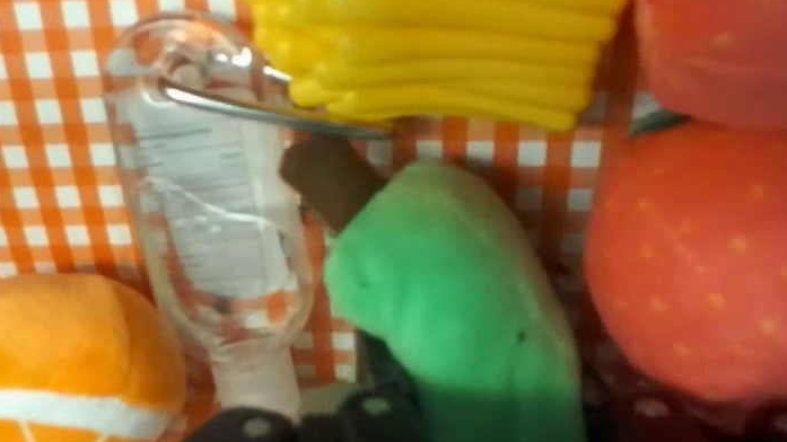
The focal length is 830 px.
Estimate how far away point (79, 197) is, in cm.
20.1
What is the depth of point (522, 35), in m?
0.142
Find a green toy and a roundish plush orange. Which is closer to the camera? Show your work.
Green toy: at (470, 277), depth ≈ 14.3 cm
Roundish plush orange: at (58, 362), depth ≈ 17.9 cm
Depths: 14.3 < 17.9
Closer: green toy
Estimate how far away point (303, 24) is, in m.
0.144
